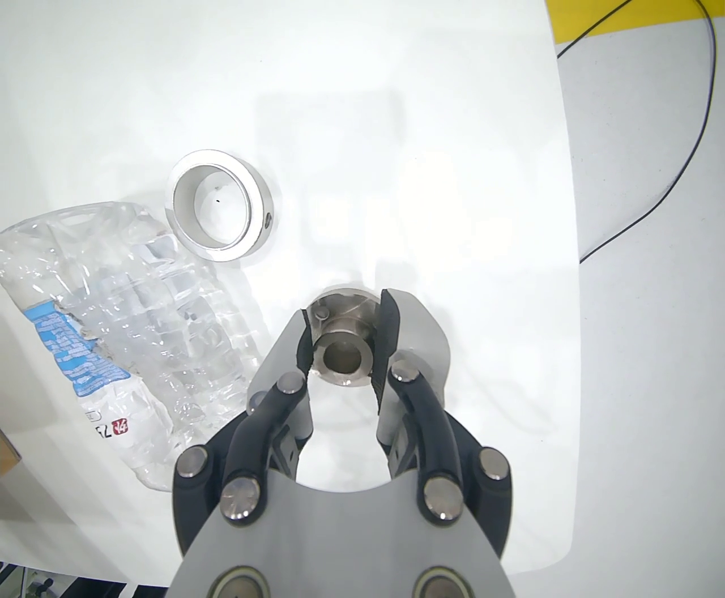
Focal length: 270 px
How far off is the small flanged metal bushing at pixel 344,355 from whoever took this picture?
Around 0.124 metres.
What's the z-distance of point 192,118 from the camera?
Around 0.125 metres.
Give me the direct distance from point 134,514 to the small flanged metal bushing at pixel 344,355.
Around 0.274 metres.
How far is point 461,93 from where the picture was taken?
Around 0.113 metres.
